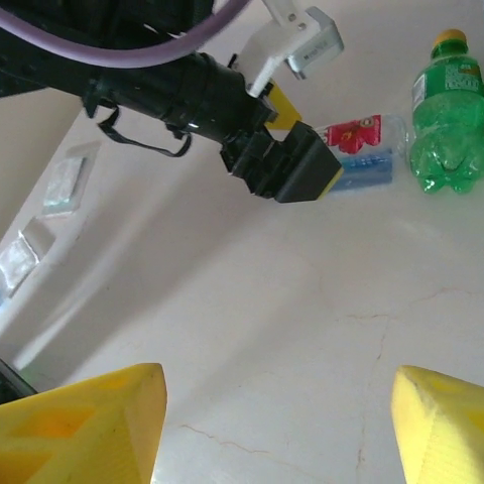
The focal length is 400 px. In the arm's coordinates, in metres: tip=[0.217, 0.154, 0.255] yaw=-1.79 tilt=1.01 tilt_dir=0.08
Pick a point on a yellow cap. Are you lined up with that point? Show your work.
Yellow cap: at (453, 34)
Going straight down, the gripper lands at: (418, 424)
Offset right in the image ≈ 0.088 m
Offset up in the image ≈ 0.325 m
Image right, in the arm's axes = (cos(yaw), sin(yaw)) = (cos(-1.79), sin(-1.79)) = (-0.217, -0.976)
Image up, in the arm's axes = (-sin(yaw), cos(yaw)) = (0.976, -0.217)
Move = offset right * image right + offset up * image up = 0.088 * (-0.217, -0.976) + 0.325 * (0.976, -0.217) = (0.298, -0.156) m
New position = tip + move = (0.217, 0.154) + (0.298, -0.156) = (0.515, -0.002) m
Distance to move = sqrt(0.298^2 + (-0.156)^2) = 0.336 m
Lined up (within 0.02 m)? 0.336 >= 0.02, so no
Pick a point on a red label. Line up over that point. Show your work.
Red label: at (352, 135)
Going straight down, the gripper lands at: (418, 424)
Offset right in the image ≈ -0.014 m
Offset up in the image ≈ 0.236 m
Image right, in the arm's axes = (cos(yaw), sin(yaw)) = (cos(-1.79), sin(-1.79)) = (-0.217, -0.976)
Image up, in the arm's axes = (-sin(yaw), cos(yaw)) = (0.976, -0.217)
Move = offset right * image right + offset up * image up = -0.014 * (-0.217, -0.976) + 0.236 * (0.976, -0.217) = (0.233, -0.038) m
New position = tip + move = (0.217, 0.154) + (0.233, -0.038) = (0.450, 0.116) m
Distance to move = sqrt(0.233^2 + (-0.038)^2) = 0.236 m
Lined up before the move (within 0.02 m)? 0.236 >= 0.02, so no
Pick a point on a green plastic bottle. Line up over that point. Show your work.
Green plastic bottle: at (451, 150)
Going straight down, the gripper lands at: (418, 424)
Offset right in the image ≈ 0.062 m
Offset up in the image ≈ 0.197 m
Image right, in the arm's axes = (cos(yaw), sin(yaw)) = (cos(-1.79), sin(-1.79)) = (-0.217, -0.976)
Image up, in the arm's axes = (-sin(yaw), cos(yaw)) = (0.976, -0.217)
Move = offset right * image right + offset up * image up = 0.062 * (-0.217, -0.976) + 0.197 * (0.976, -0.217) = (0.179, -0.103) m
New position = tip + move = (0.217, 0.154) + (0.179, -0.103) = (0.396, 0.051) m
Distance to move = sqrt(0.179^2 + (-0.103)^2) = 0.207 m
Lined up before the move (within 0.02 m)? 0.207 >= 0.02, so no
